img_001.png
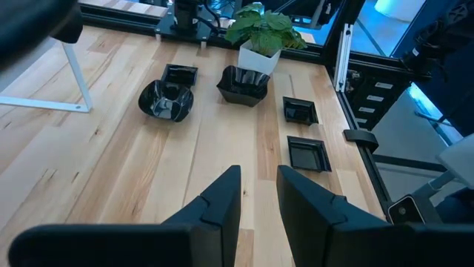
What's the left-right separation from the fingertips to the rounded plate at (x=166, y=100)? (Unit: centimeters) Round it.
13 cm left
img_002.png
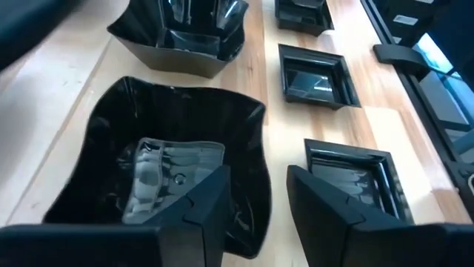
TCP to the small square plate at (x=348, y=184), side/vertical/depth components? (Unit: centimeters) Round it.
6 cm right, then 3 cm down, then 4 cm forward
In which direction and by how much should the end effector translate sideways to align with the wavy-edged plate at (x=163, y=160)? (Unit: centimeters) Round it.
5 cm left
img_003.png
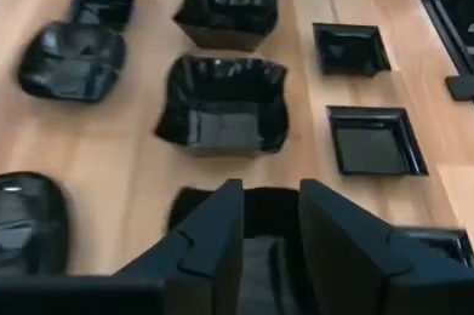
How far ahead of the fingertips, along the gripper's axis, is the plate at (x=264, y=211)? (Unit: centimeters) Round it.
~12 cm
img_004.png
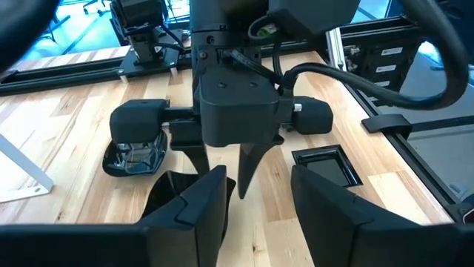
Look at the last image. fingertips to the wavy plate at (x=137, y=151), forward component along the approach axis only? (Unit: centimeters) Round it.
~20 cm
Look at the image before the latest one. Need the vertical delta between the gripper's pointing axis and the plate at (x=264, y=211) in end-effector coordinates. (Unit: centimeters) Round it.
7 cm down
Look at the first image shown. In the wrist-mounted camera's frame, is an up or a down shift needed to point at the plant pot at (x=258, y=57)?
up
